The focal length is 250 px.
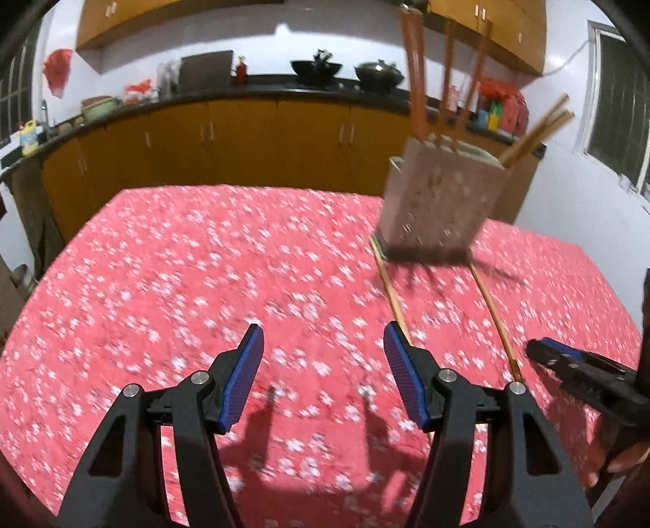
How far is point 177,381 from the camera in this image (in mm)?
150

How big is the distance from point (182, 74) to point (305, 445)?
2.094 metres

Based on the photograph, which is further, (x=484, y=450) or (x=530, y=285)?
(x=530, y=285)

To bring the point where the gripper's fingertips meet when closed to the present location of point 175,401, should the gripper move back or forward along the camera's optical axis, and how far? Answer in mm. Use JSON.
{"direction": "back", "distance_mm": 72}

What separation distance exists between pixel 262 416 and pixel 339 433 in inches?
2.11

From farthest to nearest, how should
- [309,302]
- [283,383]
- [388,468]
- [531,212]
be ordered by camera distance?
[531,212] > [309,302] > [283,383] > [388,468]

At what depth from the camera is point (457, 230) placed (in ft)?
0.882

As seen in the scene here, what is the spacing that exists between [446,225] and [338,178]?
1227 mm

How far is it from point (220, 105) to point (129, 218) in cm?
108.9

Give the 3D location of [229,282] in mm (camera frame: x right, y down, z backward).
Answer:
(-94, 18, -235)

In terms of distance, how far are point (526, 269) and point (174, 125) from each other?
1.593m

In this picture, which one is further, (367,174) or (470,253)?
(367,174)

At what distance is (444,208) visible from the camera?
24.6 centimetres

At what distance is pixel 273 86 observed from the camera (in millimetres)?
1205

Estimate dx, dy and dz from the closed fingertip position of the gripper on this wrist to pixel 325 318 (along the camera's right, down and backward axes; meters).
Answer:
(0.001, 0.013, -0.087)

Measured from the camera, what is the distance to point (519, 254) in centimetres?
35.2

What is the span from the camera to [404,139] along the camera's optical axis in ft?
4.112

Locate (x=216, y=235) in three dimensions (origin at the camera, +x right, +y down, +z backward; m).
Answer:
(-0.133, -0.035, -0.287)

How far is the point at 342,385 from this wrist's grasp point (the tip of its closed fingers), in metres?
0.070

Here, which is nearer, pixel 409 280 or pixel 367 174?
pixel 409 280

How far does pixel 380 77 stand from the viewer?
46.13 inches

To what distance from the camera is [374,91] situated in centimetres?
127.2

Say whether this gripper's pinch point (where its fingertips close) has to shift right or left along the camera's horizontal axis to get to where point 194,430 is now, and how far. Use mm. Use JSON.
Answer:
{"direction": "left", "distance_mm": 35}

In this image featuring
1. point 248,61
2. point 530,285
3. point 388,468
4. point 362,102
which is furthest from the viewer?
point 248,61

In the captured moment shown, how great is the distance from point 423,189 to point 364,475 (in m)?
0.248

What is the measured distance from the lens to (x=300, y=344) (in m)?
0.194

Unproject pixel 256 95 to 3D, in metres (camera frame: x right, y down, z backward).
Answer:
(-0.346, -0.856, -1.035)
